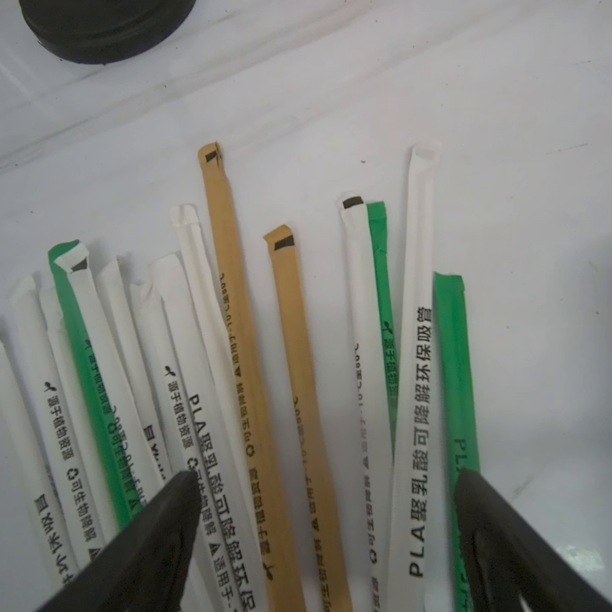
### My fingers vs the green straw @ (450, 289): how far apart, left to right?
right 0.054 meters

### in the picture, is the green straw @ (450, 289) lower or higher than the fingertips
higher

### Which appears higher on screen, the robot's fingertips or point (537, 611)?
the robot's fingertips

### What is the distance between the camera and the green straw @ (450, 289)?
approx. 0.152 meters

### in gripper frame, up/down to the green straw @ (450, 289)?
up 0.023 meters

